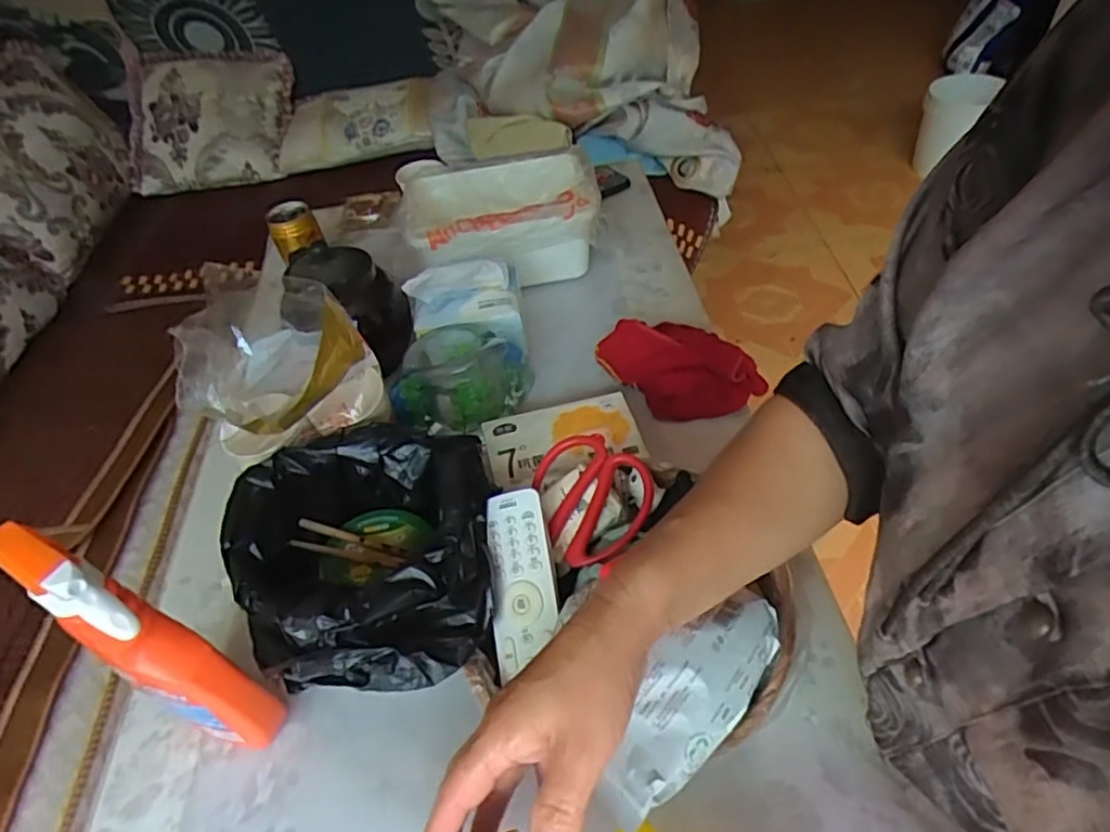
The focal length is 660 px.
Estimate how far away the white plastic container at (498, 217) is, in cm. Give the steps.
Endpoints: (401, 211), (600, 211)
Physical size ≈ 26.3 cm
Size in pixels = 600 - 401 = 199 px
Depth = focal length * physical size / size in pixels = 660 * 26.3 / 199 = 87.2 cm
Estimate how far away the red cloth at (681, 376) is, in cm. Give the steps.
Endpoints: (600, 365), (757, 365)
Physical size ≈ 16.7 cm
Size in pixels = 757 - 600 = 157 px
Depth = focal length * physical size / size in pixels = 660 * 16.7 / 157 = 70.2 cm
